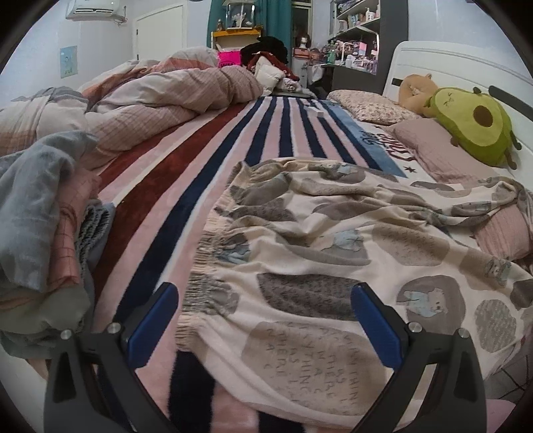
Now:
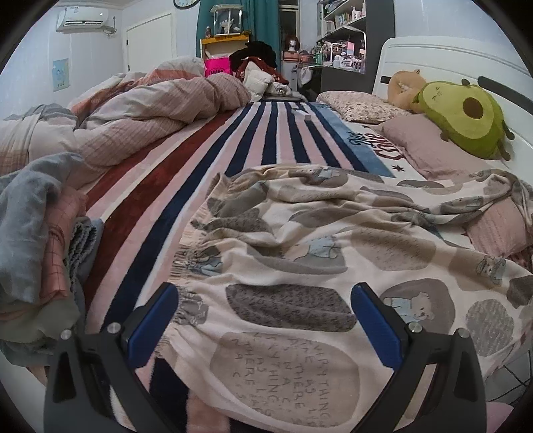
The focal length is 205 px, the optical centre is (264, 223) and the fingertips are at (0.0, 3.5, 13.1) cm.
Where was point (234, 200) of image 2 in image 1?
[258, 189]
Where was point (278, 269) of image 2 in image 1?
[308, 259]
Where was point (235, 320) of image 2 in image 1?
[268, 309]
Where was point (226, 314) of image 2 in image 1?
[258, 303]
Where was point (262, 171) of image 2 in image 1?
[282, 163]
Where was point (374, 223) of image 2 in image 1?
[393, 219]
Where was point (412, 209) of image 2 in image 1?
[427, 208]
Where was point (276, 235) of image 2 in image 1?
[302, 226]
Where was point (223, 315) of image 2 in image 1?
[255, 304]
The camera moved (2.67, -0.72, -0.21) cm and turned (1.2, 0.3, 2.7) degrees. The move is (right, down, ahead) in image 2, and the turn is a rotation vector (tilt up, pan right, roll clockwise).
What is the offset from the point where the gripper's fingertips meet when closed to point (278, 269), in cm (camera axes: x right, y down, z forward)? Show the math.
Match in image 1: (308, 259)
Lens distortion: small
Without the rotation = (308, 259) rotated by (-1.2, -0.3, -2.7) degrees = (309, 261)
Parallax in x = 309 - 278 = 31 px
Pixels from centre = 309 - 264 = 45 px
Depth = (focal length · move right - pixels from centre · move ahead) / parallax = (205 · 2.67 - 45 · (-0.21)) / 31 = (547.35 - (-9.45)) / 31 = 556.8 / 31 = 18.0 cm
Right of the camera = (x - centre x) · depth / focal length = (278 - 264) · 18.0 / 205 = 1.2 cm
Down from the camera = (y - centre y) · depth / focal length = (269 - 223) · 18.0 / 205 = 4.0 cm
From the fingertips = (right, down, depth) - fingertips = (1.2, 4.0, 18.0) - (0.0, 3.5, 13.1) = (1.2, 0.5, 4.9) cm
Between the fingers? no
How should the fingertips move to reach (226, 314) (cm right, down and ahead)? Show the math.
Match in image 1: (258, 303)
Lens distortion: too large to triangulate
Depth by eye ≈ 14.3 cm
Right of the camera ≈ -2.9 cm
Down from the camera ≈ 6.9 cm
From the fingertips = (right, down, depth) - fingertips = (-2.9, 6.9, 14.3) - (0.0, 3.5, 13.1) = (-2.9, 3.4, 1.2) cm
Between the fingers? no
